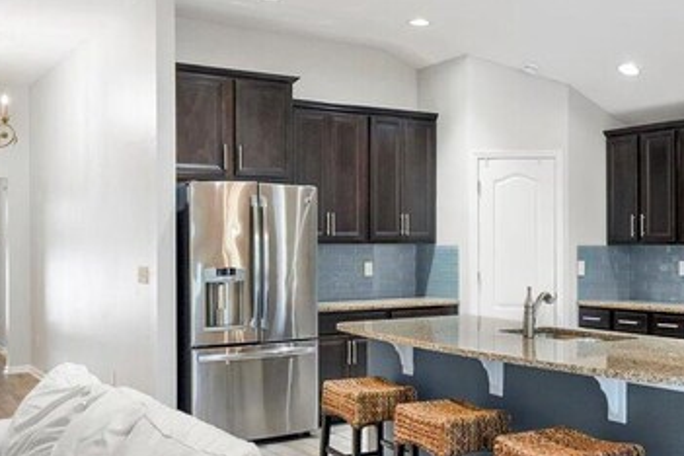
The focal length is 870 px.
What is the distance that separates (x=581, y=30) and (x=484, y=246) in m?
1.91

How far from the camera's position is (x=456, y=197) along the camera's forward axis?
7.06 m

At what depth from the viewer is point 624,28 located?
5623 mm

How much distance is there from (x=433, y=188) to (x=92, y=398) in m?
4.52

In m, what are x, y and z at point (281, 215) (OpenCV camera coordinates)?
(-0.40, -0.08, 5.97)

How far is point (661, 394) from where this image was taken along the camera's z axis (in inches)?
125

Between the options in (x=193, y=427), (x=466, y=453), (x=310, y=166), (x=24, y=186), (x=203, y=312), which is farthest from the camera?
(x=24, y=186)

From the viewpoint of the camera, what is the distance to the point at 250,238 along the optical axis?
5833mm

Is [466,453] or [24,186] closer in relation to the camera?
[466,453]

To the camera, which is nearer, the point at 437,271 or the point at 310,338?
the point at 310,338

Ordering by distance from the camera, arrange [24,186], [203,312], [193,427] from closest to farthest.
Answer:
[193,427], [203,312], [24,186]

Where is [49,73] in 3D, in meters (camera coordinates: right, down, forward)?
(-2.70, -1.43, 8.64)

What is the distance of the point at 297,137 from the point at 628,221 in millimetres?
2706

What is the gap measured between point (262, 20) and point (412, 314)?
2447 mm

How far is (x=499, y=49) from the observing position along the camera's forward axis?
258 inches

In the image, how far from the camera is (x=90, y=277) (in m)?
7.22

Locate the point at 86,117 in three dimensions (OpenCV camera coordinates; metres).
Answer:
(-2.03, -0.87, 7.39)

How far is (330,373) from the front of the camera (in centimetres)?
649

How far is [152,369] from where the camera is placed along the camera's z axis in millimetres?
5718

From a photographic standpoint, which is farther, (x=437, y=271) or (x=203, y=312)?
(x=437, y=271)

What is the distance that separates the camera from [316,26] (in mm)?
6616

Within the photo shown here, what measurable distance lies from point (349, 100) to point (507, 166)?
1387mm

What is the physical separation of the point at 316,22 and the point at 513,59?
1511 millimetres
